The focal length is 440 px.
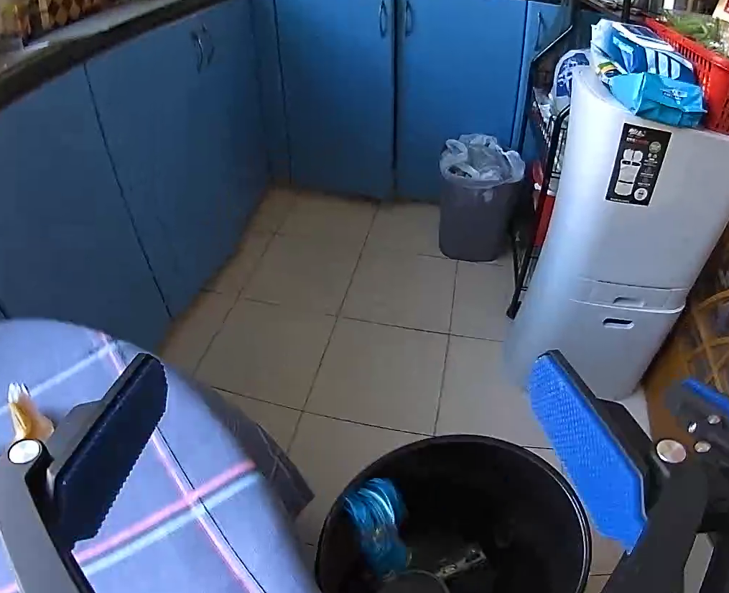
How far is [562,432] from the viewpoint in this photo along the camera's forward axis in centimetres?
9.8

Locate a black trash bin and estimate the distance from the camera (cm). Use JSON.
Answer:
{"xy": [457, 560], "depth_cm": 48.6}

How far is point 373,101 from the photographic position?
1250mm

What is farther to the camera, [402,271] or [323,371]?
[402,271]

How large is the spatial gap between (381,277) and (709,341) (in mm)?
888

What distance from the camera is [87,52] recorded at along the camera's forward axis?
59.9cm

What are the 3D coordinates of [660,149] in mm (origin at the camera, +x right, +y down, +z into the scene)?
(433, -196, 512)

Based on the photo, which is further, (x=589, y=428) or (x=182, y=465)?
(x=182, y=465)

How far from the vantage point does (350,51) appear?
1.147m

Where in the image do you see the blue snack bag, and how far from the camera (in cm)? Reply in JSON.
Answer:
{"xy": [375, 517], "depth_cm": 36.3}

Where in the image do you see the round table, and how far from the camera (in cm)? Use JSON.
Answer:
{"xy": [177, 567], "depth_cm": 22.8}

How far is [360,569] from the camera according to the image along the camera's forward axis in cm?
44.9

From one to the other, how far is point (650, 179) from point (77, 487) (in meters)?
0.721

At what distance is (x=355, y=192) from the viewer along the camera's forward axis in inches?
59.64

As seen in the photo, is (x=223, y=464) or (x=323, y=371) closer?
(x=223, y=464)

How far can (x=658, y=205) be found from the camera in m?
0.583

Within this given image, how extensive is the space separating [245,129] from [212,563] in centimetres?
127.8

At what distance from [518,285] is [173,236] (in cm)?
87.3

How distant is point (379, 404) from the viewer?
993mm

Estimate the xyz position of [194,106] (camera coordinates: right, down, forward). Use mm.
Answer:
(-422, -464, 972)
